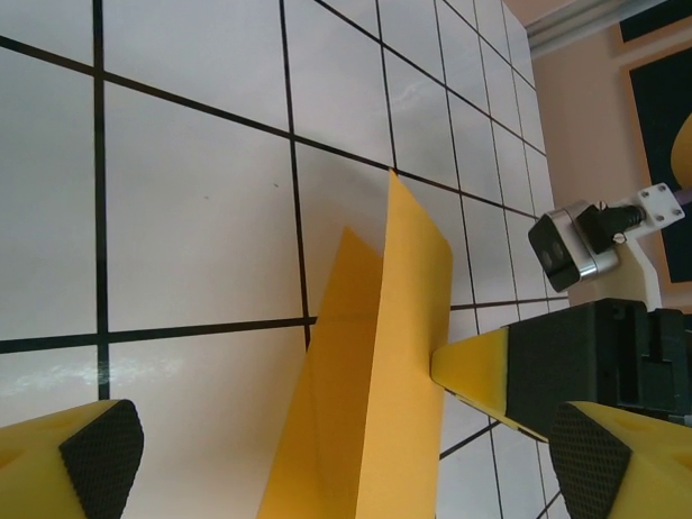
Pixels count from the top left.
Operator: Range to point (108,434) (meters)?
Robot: It's roughly 0.082 meters from the lens.
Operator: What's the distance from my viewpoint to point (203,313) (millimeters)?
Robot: Looks like 185 millimeters.
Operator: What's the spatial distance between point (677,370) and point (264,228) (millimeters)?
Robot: Around 187 millimeters, point to point.
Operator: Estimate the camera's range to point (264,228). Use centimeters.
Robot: 21.7 centimeters from the camera.
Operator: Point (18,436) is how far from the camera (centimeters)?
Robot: Approximately 7.3 centimeters.
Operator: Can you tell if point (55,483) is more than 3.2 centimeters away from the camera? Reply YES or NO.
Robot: YES
